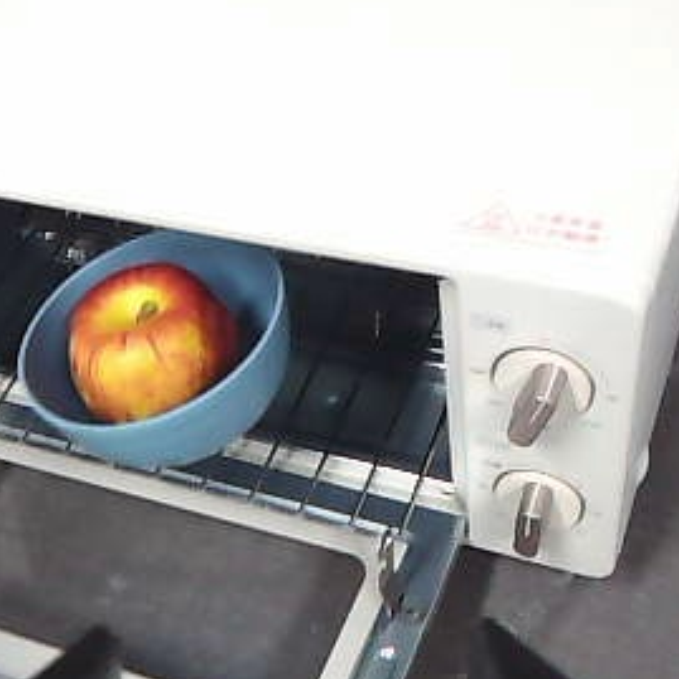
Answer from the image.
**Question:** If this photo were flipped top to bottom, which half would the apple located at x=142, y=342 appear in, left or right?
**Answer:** left

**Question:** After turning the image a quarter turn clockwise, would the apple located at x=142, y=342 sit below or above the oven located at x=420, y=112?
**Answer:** above

